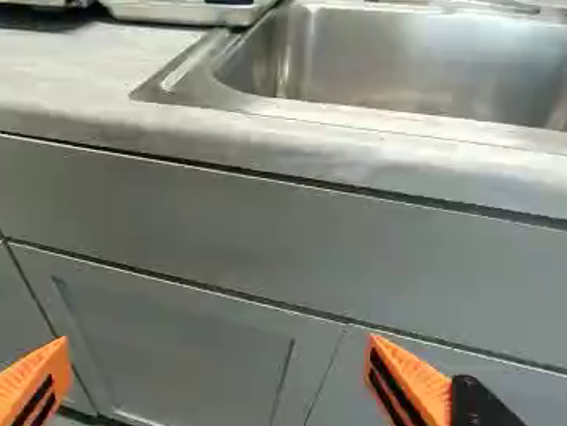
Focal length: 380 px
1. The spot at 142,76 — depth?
0.378m.
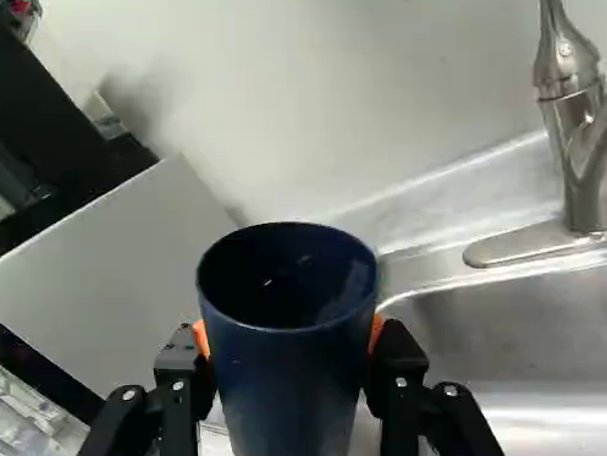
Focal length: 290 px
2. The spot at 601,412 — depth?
0.342m.
